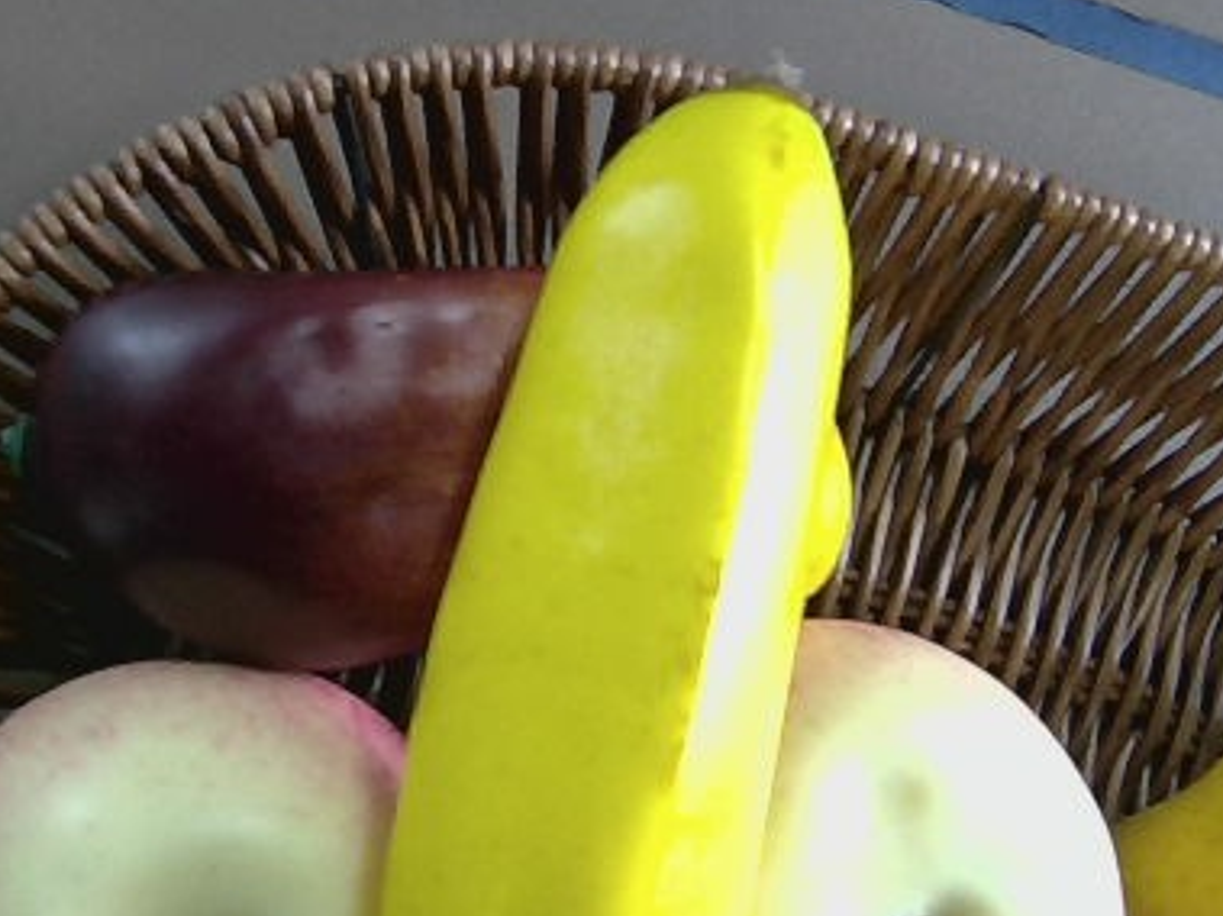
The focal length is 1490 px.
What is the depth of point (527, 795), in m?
0.16
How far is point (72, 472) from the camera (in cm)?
21.4
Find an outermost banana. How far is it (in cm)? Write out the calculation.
Pixel: (663, 501)
Endpoints: (433, 640), (782, 706)
Apparent size = √((782 - 433)² + (706 - 640)²) = 355 px
Actual size ≈ 4.2 cm
Depth = focal length × actual size / apparent size = 1490 × 4.2 / 355 = 17.6 cm
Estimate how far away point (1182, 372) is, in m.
0.25
